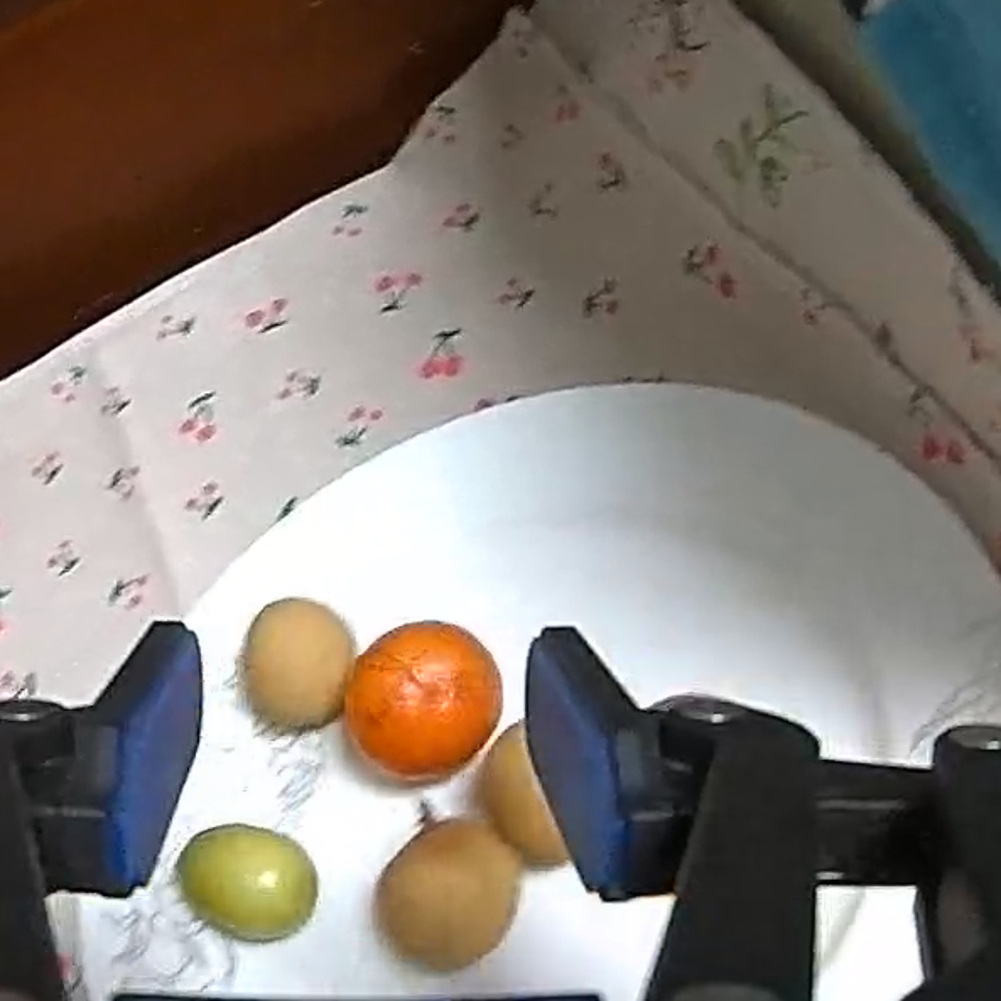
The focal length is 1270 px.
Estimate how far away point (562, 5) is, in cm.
36.9
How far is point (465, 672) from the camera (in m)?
0.251
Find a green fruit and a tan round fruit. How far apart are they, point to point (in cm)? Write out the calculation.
Green fruit: pixel (243, 880), depth ≈ 23.2 cm
Tan round fruit: pixel (299, 652), depth ≈ 26.9 cm
Offset across the image ≈ 3.9 cm
Depth offset = 26.9 - 23.2 = 3.7 cm
Straight-line distance = sqrt(offset across the image^2 + depth offset^2) = sqrt(3.9^2 + 3.7^2) = 5.4 cm
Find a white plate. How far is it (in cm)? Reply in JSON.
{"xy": [730, 546], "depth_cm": 26.3}
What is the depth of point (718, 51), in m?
0.279
